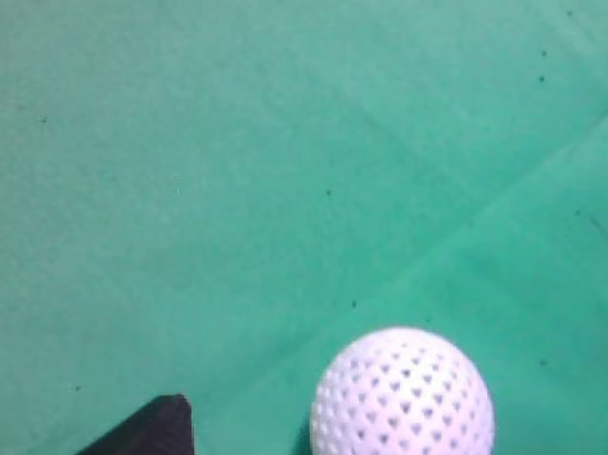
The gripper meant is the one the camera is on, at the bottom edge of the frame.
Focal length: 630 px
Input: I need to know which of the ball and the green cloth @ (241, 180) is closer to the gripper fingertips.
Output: ball
